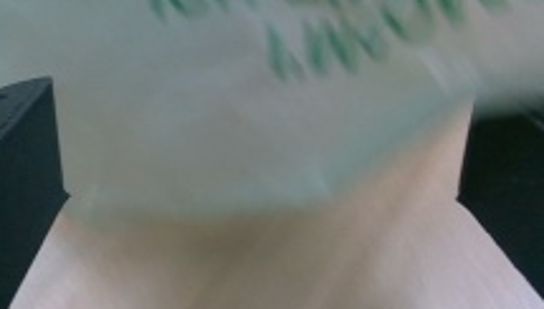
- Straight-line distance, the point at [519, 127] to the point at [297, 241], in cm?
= 6.9
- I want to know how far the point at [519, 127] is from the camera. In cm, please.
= 8.7
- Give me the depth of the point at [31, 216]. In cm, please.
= 8.7
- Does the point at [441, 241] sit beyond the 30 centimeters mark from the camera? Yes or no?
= no
